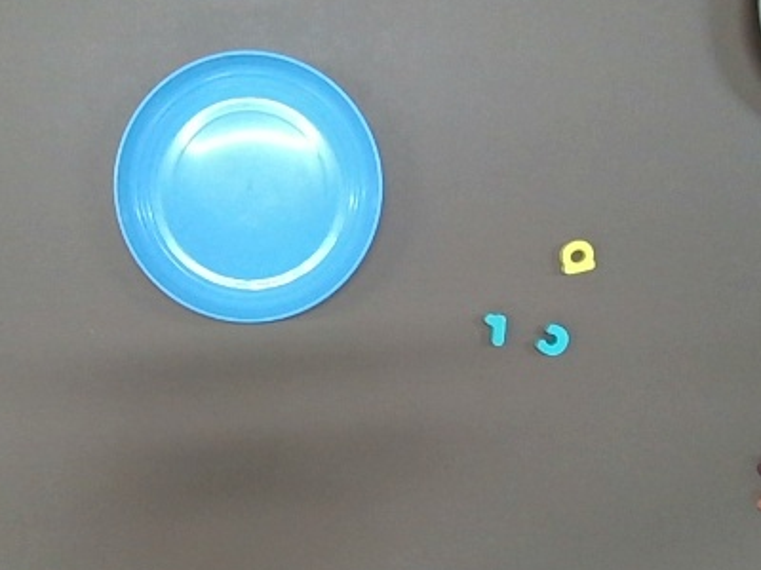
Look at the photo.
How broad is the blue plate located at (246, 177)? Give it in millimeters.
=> Something like 196 millimeters.
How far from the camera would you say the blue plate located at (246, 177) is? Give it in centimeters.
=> Estimated at 55.9 centimeters.
